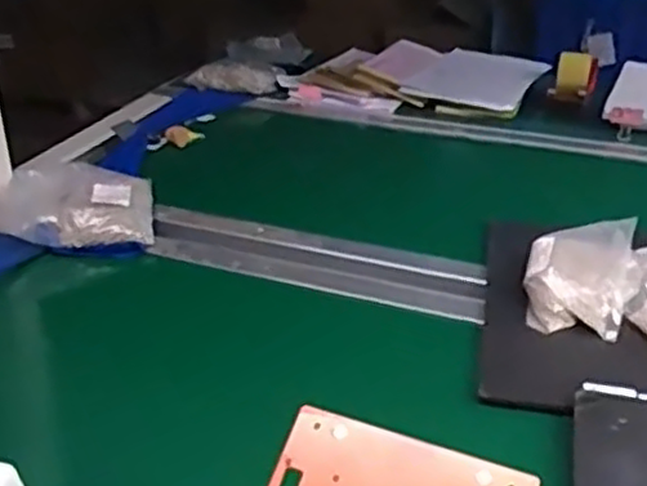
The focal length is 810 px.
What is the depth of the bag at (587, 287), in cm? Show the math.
Edge pixels: (608, 220), (608, 342)
Physical size ≈ 13.8 cm
Apparent size = 342 − 220 = 122 px
Depth = focal length × physical size / apparent size = 810 × 13.8 / 122 = 91.6 cm
